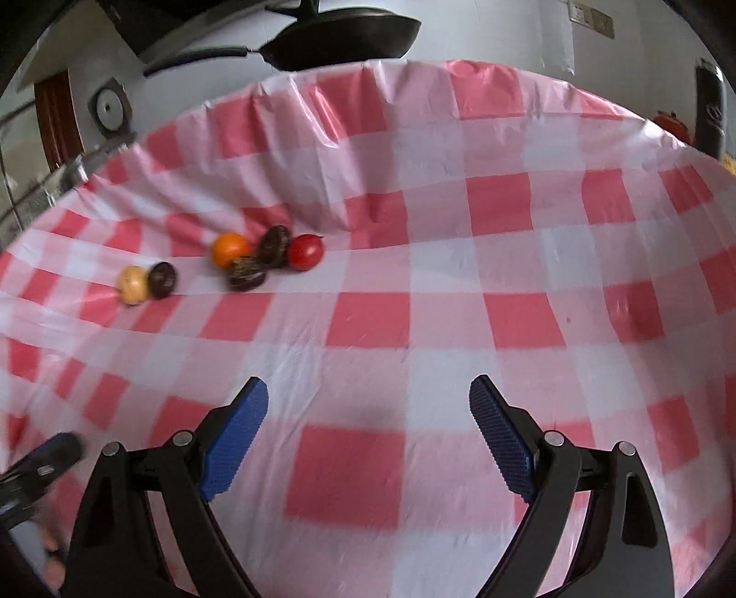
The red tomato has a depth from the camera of 239 millimeters.
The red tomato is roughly 34 millimeters across.
